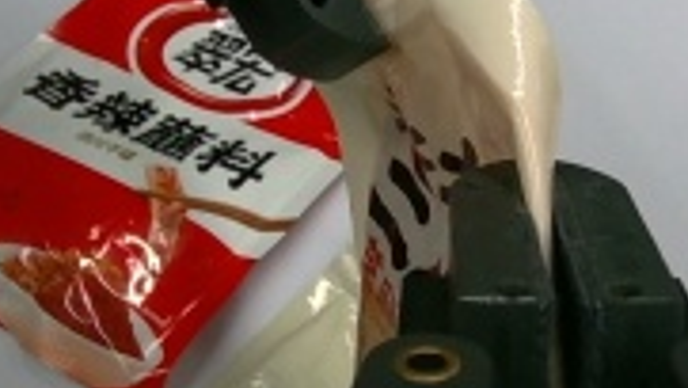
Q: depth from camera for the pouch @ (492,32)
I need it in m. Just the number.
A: 0.090
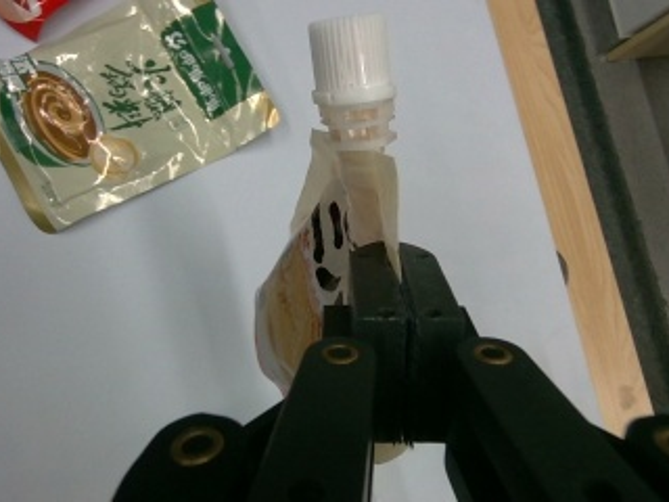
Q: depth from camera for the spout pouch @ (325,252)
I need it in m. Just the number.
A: 0.128
